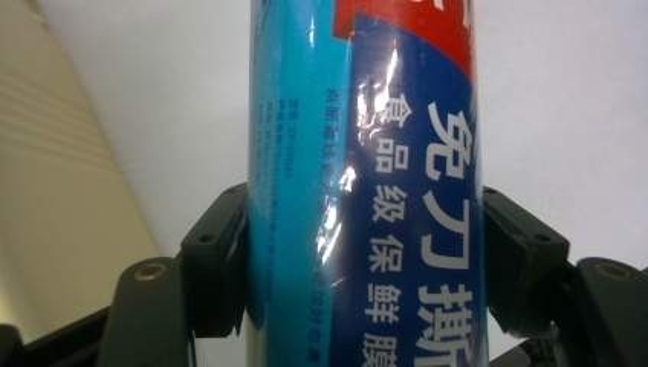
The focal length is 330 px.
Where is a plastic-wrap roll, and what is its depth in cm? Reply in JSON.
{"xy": [367, 297], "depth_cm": 5.9}
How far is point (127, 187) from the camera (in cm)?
25.8
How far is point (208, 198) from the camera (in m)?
0.267
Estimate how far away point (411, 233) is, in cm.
6.1
